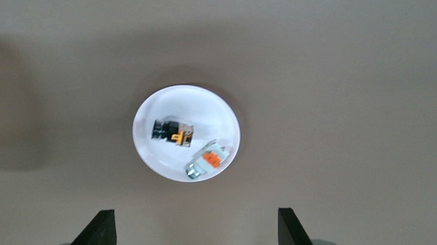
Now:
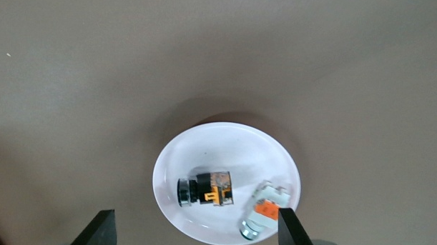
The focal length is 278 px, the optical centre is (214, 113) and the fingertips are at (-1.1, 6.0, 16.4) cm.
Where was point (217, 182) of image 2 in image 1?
[183, 129]
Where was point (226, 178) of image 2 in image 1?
[190, 128]
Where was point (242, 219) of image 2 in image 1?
[190, 163]
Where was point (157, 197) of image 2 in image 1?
[134, 129]
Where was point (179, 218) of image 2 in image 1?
[144, 150]
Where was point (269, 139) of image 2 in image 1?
[228, 111]
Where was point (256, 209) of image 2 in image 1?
[203, 156]
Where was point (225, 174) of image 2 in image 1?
[190, 126]
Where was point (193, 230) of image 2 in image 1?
[151, 162]
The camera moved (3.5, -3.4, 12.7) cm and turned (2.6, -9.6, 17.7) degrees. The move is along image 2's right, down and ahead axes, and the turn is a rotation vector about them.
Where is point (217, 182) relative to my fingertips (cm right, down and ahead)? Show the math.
Match in image 1: (183, 129)
Lens distortion: small
Corrected for the turn = (183, 129) rotated by (-2.6, 9.6, -17.7) degrees = (237, 143)
Disparity in y = 143 - 182 = -39 px
Pixels from centre = 143 - 113 = 30 px
Depth = (focal length · move down - pixels from centre · move ahead) / disparity = (278 · (-3.4) - 30 · 12.7) / (-39) = (-945.2 - 381) / (-39) = -1326.2 / (-39) = 34.0 cm
Right of the camera ≈ 0.3 cm
Down from the camera ≈ 8.6 cm
Offset = (right, down, depth) - fingertips = (0.3, 8.6, 34.0) - (-1.1, 6.0, 16.4) = (1.4, 2.6, 17.6) cm
Between the fingers? no
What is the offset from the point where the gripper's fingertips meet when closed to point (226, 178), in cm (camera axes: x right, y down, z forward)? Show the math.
Match in image 1: (190, 128)
Lens distortion: small
Corrected for the turn = (190, 128) rotated by (-2.6, 9.6, -17.7) degrees = (244, 140)
Disparity in y = 140 - 178 = -38 px
Pixels from centre = 140 - 113 = 27 px
Depth = (focal length · move down - pixels from centre · move ahead) / disparity = (278 · (-3.4) - 27 · 12.7) / (-38) = (-945.2 - 342.9) / (-38) = -1288.1 / (-38) = 33.9 cm
Right of the camera = (x - centre x) · depth / focal length = (226 - 214) · 33.9 / 278 = 1.5 cm
Down from the camera = (y - centre y) · depth / focal length = (178 - 113) · 33.9 / 278 = 7.9 cm
Offset = (right, down, depth) - fingertips = (1.5, 7.9, 33.9) - (-1.1, 6.0, 16.4) = (2.6, 1.9, 17.5) cm
Between the fingers? no
